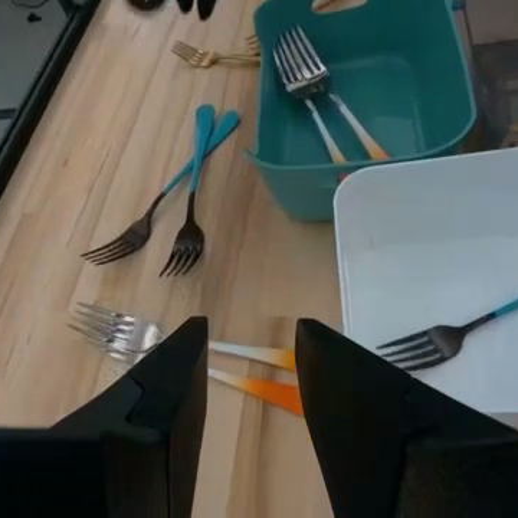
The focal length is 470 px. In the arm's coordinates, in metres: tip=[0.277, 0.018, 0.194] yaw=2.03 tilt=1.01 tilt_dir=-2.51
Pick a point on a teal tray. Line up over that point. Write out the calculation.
Teal tray: at (384, 42)
Going straight down, the gripper lands at: (328, 499)
Offset right in the picture ≈ 0.105 m
Offset up in the picture ≈ 0.357 m
Picture right, in the arm's axes = (cos(yaw), sin(yaw)) = (cos(2.03), sin(2.03)) = (-0.443, 0.896)
Picture up, in the arm's axes = (-sin(yaw), cos(yaw)) = (-0.896, -0.443)
Move = offset right × picture right + offset up × picture up = 0.105 × (-0.443, 0.896) + 0.357 × (-0.896, -0.443) = (-0.366, -0.064) m
Target = tip + move = (0.277, 0.018) + (-0.366, -0.064) = (-0.089, -0.046) m
Length of the move = √((-0.366)² + (-0.064)²) = 0.372 m
Lined up already (within 0.02 m)? 0.372 ≥ 0.02, so no
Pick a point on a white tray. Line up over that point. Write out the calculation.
White tray: at (465, 228)
Going straight down, the gripper lands at: (328, 499)
Offset right in the picture ≈ 0.112 m
Offset up in the picture ≈ 0.150 m
Picture right, in the arm's axes = (cos(yaw), sin(yaw)) = (cos(2.03), sin(2.03)) = (-0.443, 0.896)
Picture up, in the arm's axes = (-sin(yaw), cos(yaw)) = (-0.896, -0.443)
Move = offset right × picture right + offset up × picture up = 0.112 × (-0.443, 0.896) + 0.150 × (-0.896, -0.443) = (-0.184, 0.034) m
Target = tip + move = (0.277, 0.018) + (-0.184, 0.034) = (0.093, 0.052) m
Length of the move = √((-0.184)² + 0.034²) = 0.187 m
Lined up already (within 0.02 m)? 0.187 ≥ 0.02, so no
